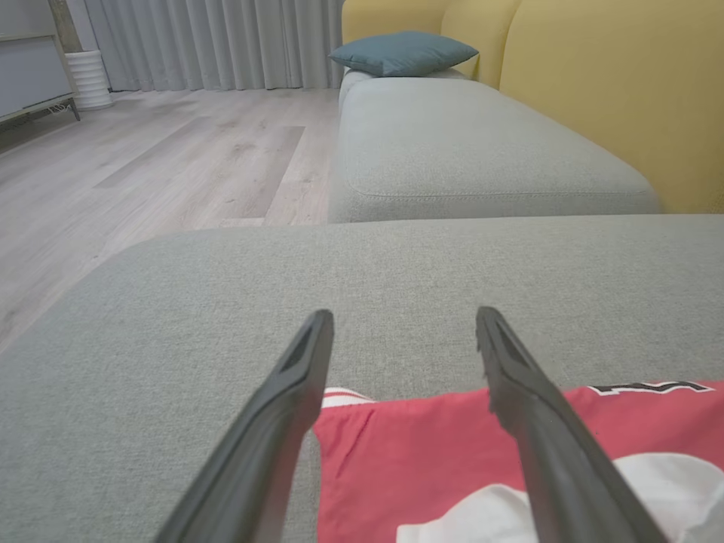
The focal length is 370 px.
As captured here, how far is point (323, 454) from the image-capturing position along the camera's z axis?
0.518ft

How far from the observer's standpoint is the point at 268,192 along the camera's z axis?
1451mm

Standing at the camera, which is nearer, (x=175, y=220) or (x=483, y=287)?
(x=483, y=287)

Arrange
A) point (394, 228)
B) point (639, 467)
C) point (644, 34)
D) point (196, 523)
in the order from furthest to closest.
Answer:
point (644, 34), point (394, 228), point (639, 467), point (196, 523)

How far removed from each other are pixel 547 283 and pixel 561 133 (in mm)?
641

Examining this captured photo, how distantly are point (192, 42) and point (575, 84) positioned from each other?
3.387m

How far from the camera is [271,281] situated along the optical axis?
312mm

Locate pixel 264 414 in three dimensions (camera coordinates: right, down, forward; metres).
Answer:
(-0.019, 0.027, 0.071)

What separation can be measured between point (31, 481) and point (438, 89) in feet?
4.091

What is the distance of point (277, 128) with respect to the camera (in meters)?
2.247

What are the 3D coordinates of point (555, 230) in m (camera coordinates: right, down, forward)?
(0.203, -0.044, 0.368)

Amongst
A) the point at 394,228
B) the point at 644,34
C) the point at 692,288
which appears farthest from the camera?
the point at 644,34

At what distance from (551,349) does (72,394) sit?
29.7 cm

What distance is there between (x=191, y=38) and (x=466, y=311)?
12.684 ft

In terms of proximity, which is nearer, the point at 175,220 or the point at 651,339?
the point at 651,339

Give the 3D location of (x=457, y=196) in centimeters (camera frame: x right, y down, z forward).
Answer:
(14.7, -11.5, 55.8)

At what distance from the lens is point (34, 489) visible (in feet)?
0.606

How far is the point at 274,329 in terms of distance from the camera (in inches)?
10.28

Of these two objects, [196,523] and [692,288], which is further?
[692,288]

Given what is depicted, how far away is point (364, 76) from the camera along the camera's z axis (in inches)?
62.53

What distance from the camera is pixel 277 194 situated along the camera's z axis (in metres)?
1.438

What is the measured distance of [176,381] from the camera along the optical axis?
23.2cm

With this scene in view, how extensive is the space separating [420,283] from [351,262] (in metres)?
0.071
